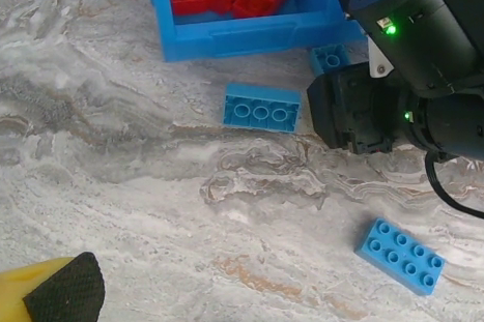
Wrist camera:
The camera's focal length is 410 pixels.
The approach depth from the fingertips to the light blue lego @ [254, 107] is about 0.250 m.
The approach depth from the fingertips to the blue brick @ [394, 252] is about 0.177 m.
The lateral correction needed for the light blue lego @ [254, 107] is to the left.
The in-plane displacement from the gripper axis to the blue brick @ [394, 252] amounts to 0.078 m right and 0.153 m down.
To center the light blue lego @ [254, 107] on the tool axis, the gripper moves 0.034 m left and 0.061 m down.
